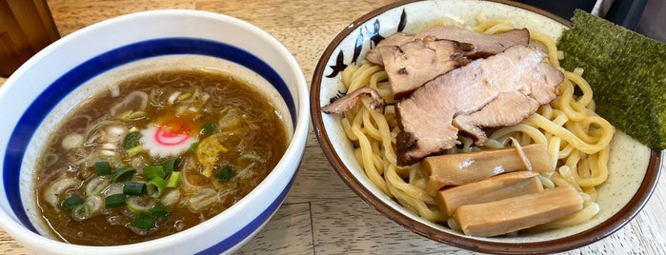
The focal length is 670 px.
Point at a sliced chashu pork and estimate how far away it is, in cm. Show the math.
Pixel: (474, 102)
Endpoints: (396, 138), (551, 66)
Size in the image = √((551 − 396)² + (138 − 66)²) = 171 px
Real size ≈ 10.0 cm
Depth = focal length × real size ÷ size in the image = 670 × 10.0 ÷ 171 = 39.2 cm
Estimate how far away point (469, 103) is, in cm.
39.6
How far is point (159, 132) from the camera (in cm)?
37.3
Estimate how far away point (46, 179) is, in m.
0.35
